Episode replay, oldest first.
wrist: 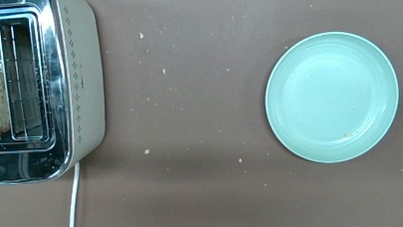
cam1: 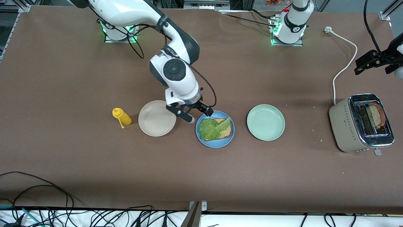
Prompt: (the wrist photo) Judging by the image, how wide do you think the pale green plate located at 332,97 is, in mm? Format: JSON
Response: {"estimate_mm": 200}

